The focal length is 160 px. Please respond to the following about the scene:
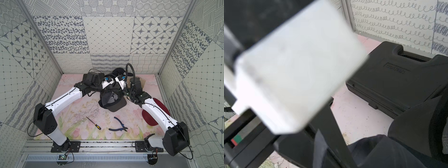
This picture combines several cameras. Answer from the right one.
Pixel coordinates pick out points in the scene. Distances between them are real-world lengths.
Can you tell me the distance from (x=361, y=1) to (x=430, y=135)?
0.567 metres

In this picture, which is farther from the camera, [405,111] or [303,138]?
[405,111]

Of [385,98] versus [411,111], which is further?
[385,98]

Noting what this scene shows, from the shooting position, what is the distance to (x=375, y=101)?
0.437 m

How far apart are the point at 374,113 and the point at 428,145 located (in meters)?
0.151

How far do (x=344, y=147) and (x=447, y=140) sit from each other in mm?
320

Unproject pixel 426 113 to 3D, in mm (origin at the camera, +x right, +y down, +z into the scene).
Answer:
(172, 55, 336)

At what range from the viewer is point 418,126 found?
1.105 ft

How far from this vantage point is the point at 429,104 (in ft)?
1.109

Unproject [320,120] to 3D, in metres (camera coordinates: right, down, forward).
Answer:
(-0.011, 0.023, 0.106)

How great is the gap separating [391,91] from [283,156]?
1.175ft

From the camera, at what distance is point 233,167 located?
0.082 metres

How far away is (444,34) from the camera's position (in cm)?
51.1

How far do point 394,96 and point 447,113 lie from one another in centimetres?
10.0

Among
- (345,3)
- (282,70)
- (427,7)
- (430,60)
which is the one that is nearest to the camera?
(282,70)

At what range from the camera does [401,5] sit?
0.573m

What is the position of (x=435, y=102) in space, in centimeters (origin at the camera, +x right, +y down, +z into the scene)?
(18.7, 3.5, 33.6)

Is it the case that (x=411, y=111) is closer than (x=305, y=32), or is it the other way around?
(x=305, y=32)

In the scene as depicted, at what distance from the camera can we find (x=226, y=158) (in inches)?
3.28

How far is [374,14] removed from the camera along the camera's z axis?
2.263 ft

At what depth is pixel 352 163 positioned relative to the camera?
10.8cm

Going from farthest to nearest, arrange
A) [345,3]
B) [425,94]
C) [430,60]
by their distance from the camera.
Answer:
[345,3] → [430,60] → [425,94]

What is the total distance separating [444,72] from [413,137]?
0.540 feet
